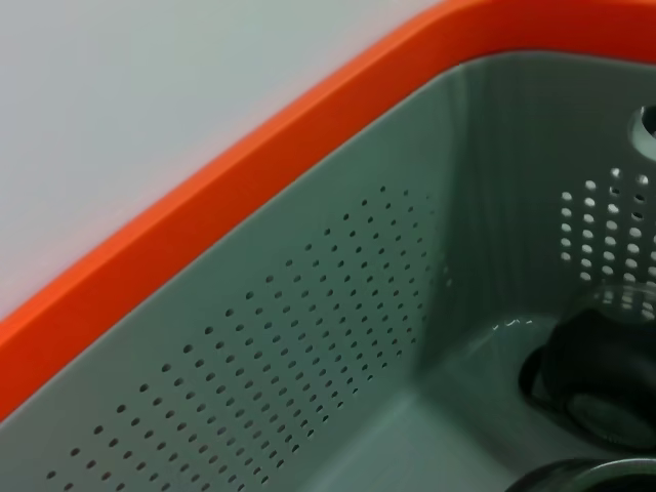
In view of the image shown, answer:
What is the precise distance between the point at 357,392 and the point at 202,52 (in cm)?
18.8

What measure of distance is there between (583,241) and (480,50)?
0.349 ft

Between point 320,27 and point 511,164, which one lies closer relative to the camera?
point 320,27

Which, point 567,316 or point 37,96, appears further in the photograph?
point 567,316

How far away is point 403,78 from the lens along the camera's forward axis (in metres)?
0.237

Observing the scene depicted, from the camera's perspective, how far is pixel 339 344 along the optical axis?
28.9cm

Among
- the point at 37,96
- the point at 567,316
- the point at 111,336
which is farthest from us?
the point at 567,316

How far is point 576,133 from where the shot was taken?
25.2 centimetres

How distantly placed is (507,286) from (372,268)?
97 mm

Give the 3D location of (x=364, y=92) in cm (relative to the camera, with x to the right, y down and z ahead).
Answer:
(1.6, -5.8, 23.0)

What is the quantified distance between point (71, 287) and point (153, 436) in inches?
2.99

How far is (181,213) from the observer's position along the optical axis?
8.10 inches

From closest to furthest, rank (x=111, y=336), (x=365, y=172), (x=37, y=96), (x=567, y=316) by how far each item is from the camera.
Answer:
(x=37, y=96) → (x=111, y=336) → (x=365, y=172) → (x=567, y=316)

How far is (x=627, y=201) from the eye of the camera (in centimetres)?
26.0

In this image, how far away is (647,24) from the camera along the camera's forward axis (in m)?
0.206

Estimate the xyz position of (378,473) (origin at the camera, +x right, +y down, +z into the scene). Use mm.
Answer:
(29, 114, 322)

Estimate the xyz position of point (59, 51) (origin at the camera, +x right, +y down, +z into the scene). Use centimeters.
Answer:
(-7.0, -5.3, 16.9)

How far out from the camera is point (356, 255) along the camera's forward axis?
0.267 metres

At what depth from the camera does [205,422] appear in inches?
10.01

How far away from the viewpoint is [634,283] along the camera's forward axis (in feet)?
0.919

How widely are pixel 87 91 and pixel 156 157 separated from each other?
30mm

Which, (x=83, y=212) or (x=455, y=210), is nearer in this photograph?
(x=83, y=212)

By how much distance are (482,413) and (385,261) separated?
0.349 ft
